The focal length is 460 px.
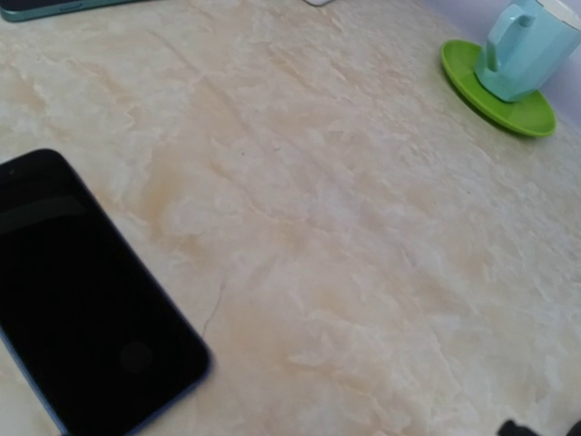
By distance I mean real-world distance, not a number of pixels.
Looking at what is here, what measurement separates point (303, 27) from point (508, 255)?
0.27 meters

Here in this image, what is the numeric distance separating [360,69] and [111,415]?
0.35 meters

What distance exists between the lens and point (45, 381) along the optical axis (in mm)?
167

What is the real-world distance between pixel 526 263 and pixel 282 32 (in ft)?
0.93

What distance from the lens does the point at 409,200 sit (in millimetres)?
320

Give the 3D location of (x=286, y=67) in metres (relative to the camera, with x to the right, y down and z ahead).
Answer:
(0.000, -0.122, 0.366)

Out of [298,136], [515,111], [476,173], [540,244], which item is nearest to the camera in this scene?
[298,136]

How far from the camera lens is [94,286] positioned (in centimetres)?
19.8

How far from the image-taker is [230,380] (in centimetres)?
20.3

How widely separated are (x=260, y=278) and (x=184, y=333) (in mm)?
55

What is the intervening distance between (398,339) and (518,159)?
26.4 centimetres

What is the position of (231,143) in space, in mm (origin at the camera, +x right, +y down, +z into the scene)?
(-35, -48, 293)

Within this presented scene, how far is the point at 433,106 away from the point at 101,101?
290 mm

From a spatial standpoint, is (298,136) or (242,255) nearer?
(242,255)

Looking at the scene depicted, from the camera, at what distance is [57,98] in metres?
0.27

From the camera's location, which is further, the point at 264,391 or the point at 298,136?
the point at 298,136

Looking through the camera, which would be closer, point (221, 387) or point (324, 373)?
point (221, 387)

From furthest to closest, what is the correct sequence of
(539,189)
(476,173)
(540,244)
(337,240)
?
(539,189) > (476,173) > (540,244) > (337,240)

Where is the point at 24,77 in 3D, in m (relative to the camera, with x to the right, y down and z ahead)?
(-0.167, -0.090, 0.266)

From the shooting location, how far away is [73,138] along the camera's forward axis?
252 mm

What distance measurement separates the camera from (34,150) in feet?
0.74

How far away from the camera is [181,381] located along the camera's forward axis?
0.19m

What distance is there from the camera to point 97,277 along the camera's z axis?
0.20 meters
